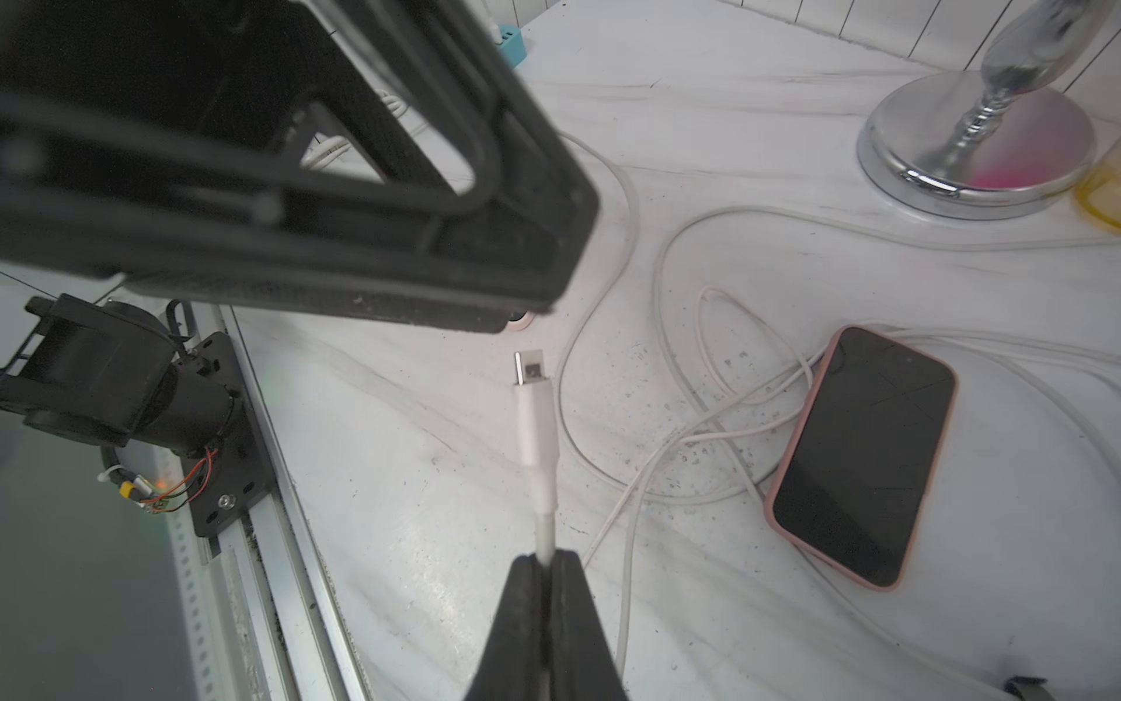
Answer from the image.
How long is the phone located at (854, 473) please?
Maybe 0.150 m.
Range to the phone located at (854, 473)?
Roughly 0.244 m.
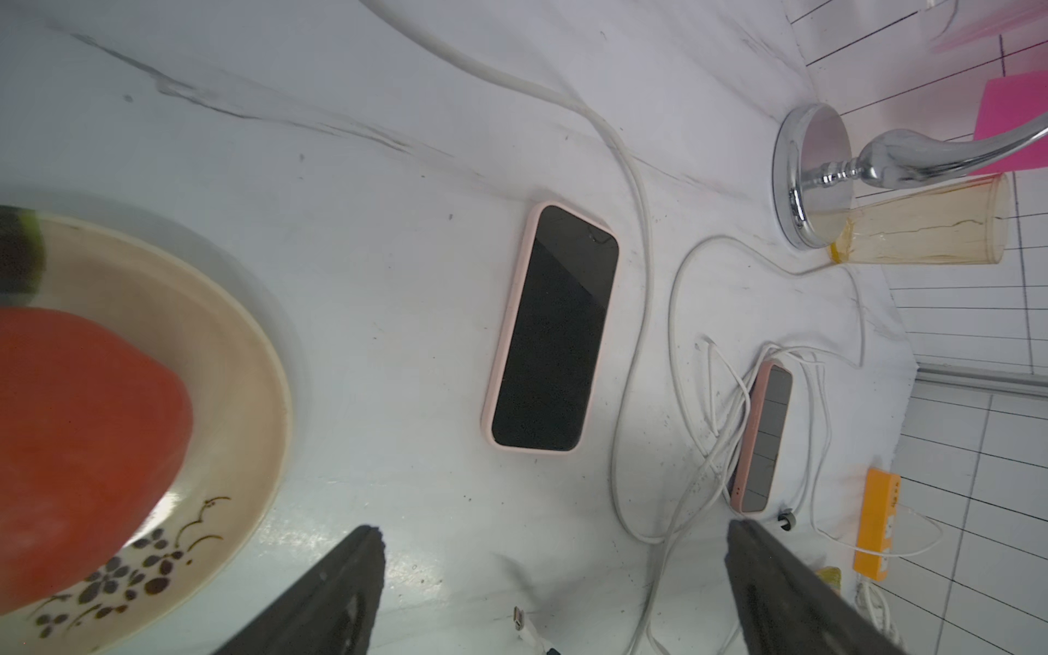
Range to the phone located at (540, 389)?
Roughly 0.244 m.
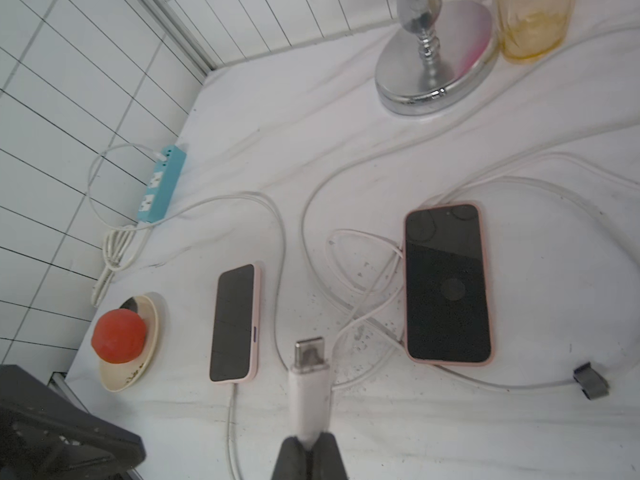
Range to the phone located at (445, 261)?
Roughly 0.312 m.
